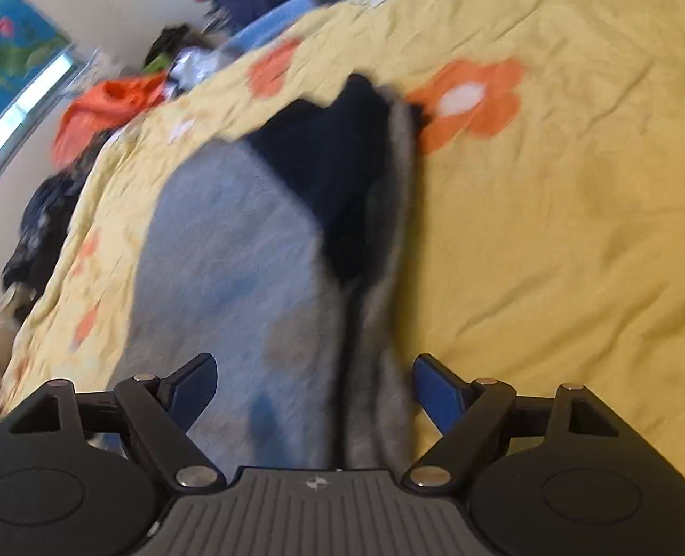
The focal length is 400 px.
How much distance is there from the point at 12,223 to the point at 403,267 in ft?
7.494

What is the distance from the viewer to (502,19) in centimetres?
25.1

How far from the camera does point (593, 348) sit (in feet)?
0.387

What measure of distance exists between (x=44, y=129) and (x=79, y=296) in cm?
204.4

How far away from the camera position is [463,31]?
27.2 centimetres

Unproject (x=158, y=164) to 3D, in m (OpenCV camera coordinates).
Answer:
(-0.256, -0.158, 0.499)

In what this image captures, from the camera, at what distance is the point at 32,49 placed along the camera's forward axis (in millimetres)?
1556

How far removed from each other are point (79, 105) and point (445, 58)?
1003 mm

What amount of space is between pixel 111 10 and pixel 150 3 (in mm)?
310

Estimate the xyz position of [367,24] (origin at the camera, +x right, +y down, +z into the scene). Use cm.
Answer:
(3.2, -27.6, 37.1)

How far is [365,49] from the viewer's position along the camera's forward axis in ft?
1.140

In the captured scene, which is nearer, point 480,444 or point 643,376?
point 480,444

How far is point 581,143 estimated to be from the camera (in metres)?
0.162

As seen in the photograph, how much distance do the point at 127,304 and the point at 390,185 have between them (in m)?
0.284

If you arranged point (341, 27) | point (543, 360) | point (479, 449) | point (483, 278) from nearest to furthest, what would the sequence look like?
point (479, 449), point (543, 360), point (483, 278), point (341, 27)

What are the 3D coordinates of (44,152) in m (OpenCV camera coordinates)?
(-1.694, -0.714, 1.718)

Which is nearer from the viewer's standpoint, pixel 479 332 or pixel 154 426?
pixel 154 426

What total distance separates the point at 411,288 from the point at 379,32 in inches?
12.16

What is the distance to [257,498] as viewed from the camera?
2.07 inches

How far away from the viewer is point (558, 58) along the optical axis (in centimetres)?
19.7

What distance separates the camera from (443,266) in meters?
0.173

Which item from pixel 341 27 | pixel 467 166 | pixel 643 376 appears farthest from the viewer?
pixel 341 27
